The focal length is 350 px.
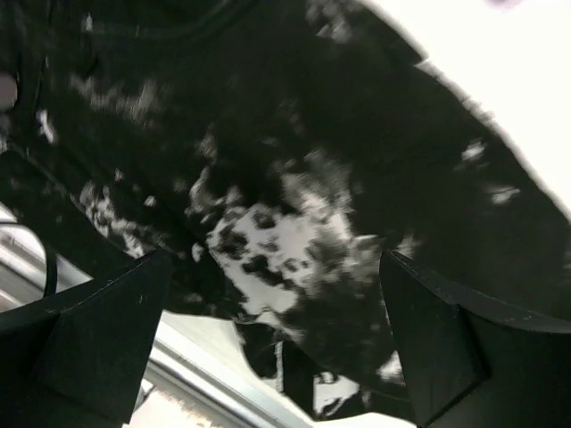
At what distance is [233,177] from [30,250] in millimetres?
141

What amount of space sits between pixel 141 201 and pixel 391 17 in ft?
0.689

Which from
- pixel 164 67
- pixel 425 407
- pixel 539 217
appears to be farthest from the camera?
pixel 539 217

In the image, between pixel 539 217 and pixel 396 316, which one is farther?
pixel 539 217

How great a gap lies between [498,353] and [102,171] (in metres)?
0.234

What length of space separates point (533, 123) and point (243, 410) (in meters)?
0.337

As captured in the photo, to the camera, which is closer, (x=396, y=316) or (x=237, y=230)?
(x=396, y=316)

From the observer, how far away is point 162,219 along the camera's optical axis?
0.241m

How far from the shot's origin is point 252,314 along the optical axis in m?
0.269

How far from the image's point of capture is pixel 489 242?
0.895ft

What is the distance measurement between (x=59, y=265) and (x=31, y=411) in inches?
7.43

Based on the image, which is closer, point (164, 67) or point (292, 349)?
point (164, 67)

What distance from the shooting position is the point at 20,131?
0.209 meters

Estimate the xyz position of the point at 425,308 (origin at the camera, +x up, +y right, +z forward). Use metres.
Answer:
(-0.026, 0.040, 0.101)

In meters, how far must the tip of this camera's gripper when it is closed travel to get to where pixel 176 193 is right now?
0.119

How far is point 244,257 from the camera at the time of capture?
259 mm

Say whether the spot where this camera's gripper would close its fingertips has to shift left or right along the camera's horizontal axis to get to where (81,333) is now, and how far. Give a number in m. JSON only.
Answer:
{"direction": "left", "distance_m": 0.046}

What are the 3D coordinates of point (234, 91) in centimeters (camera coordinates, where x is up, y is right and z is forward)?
(8.2, -3.5, 22.4)

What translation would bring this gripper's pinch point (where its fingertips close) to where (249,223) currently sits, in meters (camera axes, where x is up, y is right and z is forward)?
(0.013, -0.022, 0.104)

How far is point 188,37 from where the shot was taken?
0.212 m

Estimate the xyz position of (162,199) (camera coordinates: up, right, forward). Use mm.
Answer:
(13, -86, 239)

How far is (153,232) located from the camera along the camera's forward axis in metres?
0.240

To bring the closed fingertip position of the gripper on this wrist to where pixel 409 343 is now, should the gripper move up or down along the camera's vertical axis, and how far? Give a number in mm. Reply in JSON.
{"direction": "down", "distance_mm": 25}

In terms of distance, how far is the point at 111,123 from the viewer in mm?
218

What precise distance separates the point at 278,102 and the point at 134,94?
3.59 inches

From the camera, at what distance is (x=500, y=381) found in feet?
0.214

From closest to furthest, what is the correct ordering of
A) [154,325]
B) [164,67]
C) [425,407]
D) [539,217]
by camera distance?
[425,407]
[154,325]
[164,67]
[539,217]
